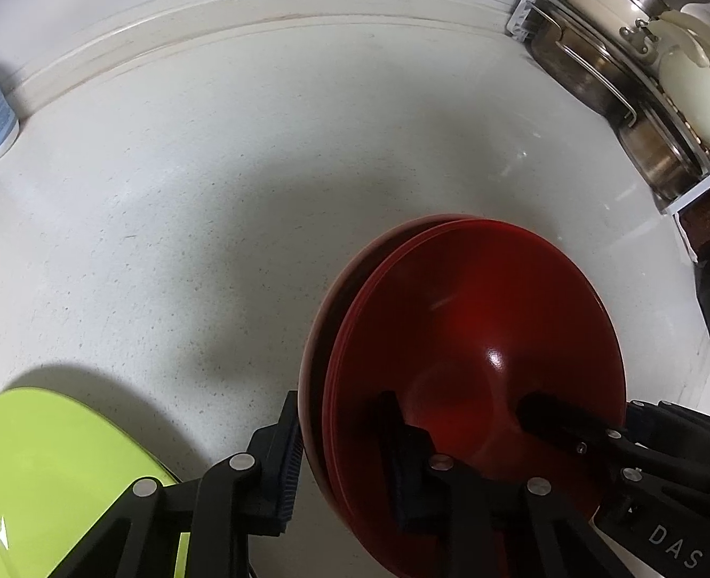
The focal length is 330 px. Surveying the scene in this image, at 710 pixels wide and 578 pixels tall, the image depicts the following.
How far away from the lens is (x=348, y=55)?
0.260m

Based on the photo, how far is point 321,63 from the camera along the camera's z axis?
9.74 inches

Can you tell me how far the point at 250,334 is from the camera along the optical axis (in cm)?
15.3

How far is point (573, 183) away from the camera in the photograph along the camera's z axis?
0.841 feet

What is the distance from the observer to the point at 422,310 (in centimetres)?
12.9

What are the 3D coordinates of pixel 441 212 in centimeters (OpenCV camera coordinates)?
(5.6, -5.0, 20.3)

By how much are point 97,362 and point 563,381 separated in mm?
230

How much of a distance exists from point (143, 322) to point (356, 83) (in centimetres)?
24.3

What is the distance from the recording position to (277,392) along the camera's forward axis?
14.6cm

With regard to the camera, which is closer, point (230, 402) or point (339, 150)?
point (230, 402)

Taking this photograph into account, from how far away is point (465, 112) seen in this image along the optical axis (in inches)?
10.06

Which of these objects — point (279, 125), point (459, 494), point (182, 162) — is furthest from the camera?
point (279, 125)

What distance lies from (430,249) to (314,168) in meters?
0.119

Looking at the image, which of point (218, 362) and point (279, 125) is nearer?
point (218, 362)

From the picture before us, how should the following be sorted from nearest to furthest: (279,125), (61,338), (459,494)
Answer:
(459,494), (61,338), (279,125)

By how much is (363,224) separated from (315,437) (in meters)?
0.132

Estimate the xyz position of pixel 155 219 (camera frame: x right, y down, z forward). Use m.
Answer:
(-0.117, -0.044, 0.166)

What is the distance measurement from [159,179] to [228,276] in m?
0.090

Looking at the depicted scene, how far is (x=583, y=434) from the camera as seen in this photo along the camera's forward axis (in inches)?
3.41

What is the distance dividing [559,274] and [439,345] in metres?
0.060

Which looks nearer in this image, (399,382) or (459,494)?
(459,494)

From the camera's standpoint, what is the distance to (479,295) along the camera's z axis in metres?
0.131

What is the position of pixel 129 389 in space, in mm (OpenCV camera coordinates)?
(-113, 48, 131)
